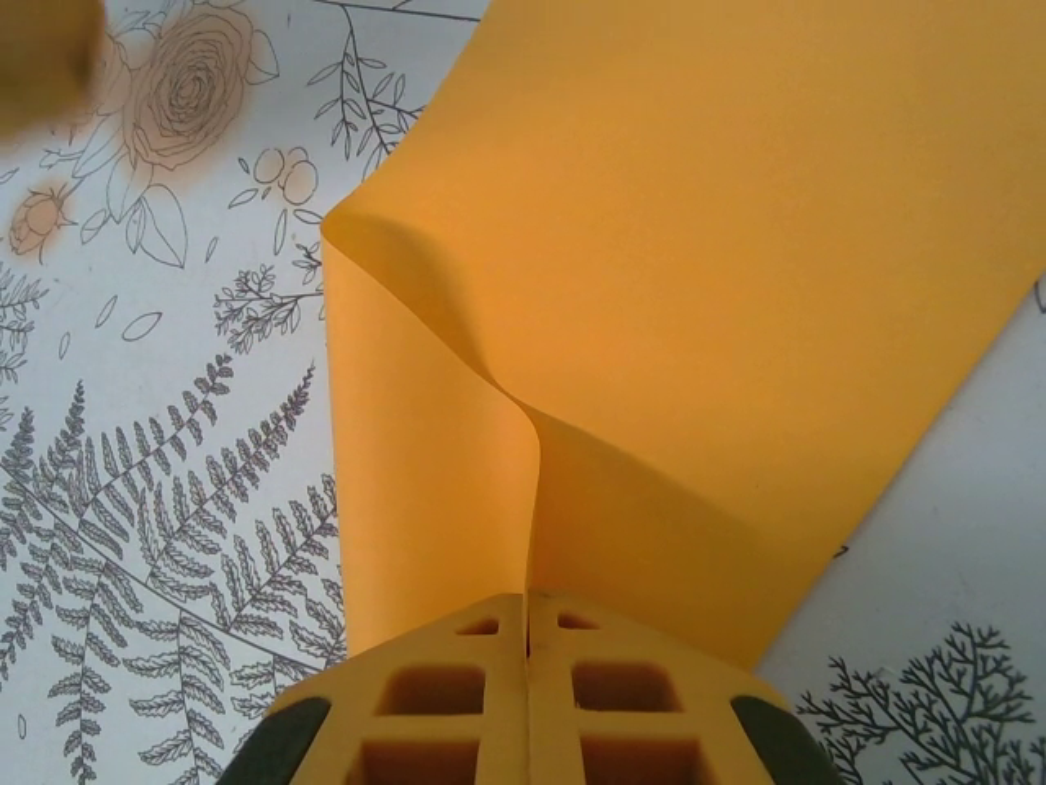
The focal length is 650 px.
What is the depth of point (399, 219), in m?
0.118
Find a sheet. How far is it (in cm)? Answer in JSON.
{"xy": [703, 246], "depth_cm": 9.4}
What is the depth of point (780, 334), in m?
0.088
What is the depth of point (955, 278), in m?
0.081
